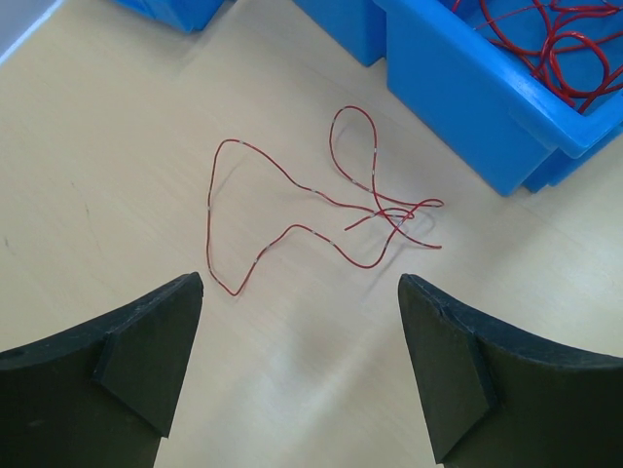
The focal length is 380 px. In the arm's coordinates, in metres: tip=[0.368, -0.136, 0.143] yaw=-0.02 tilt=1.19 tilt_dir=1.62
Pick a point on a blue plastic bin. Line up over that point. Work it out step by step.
Blue plastic bin: at (187, 15)
Going straight down, the gripper lands at: (341, 312)
Gap right in the picture: about -0.117 m
Gap up in the picture: about 0.247 m
Picture right, in the arm's axes = (cos(yaw), sin(yaw)) = (cos(-0.02), sin(-0.02)) = (1.000, -0.020)
Picture up, in the arm's axes = (-sin(yaw), cos(yaw)) = (0.020, 1.000)
Move = gap right * picture right + gap up * picture up = -0.117 * (1.000, -0.020) + 0.247 * (0.020, 1.000) = (-0.112, 0.249) m
New position = tip + move = (0.368, -0.136) + (-0.112, 0.249) = (0.256, 0.113) m
Distance to move = sqrt((-0.112)^2 + 0.249^2) = 0.273 m
Already lined up (within 0.02 m)? 0.273 >= 0.02, so no
